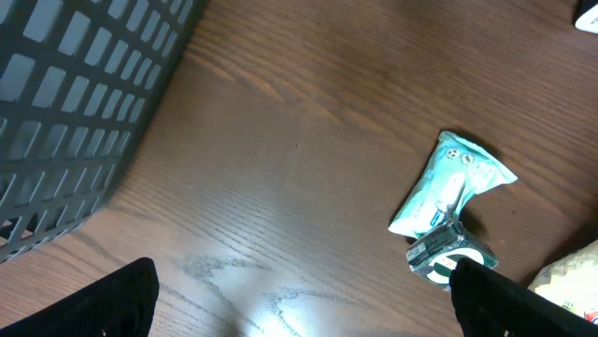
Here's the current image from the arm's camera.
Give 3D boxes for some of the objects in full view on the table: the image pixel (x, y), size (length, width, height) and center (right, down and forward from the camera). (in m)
1. teal plastic packet: [458, 169], [0.120, 0.080, 0.032], [0.160, 0.031, 0.323] m

